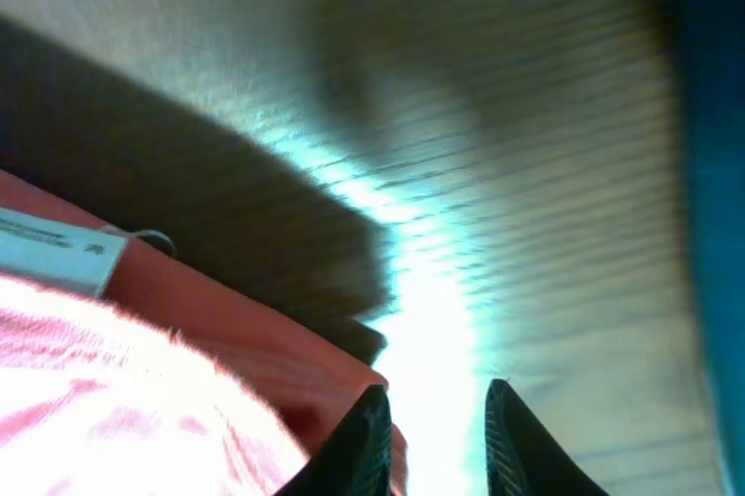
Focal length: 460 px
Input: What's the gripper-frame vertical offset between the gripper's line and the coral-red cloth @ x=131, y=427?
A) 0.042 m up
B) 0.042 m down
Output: B
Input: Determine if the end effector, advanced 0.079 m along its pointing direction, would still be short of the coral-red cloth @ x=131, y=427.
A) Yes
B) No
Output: B
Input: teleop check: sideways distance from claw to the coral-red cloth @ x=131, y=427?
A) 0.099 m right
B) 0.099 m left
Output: B
